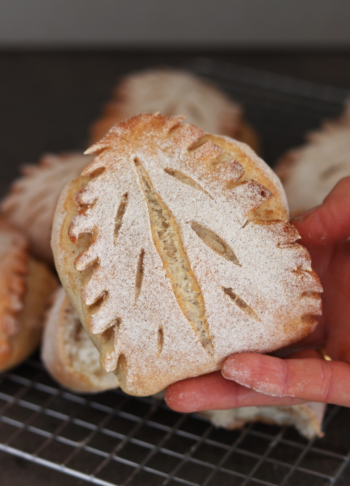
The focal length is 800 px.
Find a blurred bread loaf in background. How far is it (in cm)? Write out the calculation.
Pixel: (174, 103)
Endpoints: (113, 95), (242, 114)
Size in the image = √((242 − 113)² + (114 − 95)²) = 130 px
Physical size ≈ 9.0 cm
Depth = focal length × physical size ÷ size in the image = 800 × 9.0 ÷ 130 = 55.4 cm
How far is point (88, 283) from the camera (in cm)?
31.0
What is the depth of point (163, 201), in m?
0.32
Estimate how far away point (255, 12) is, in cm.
72.5
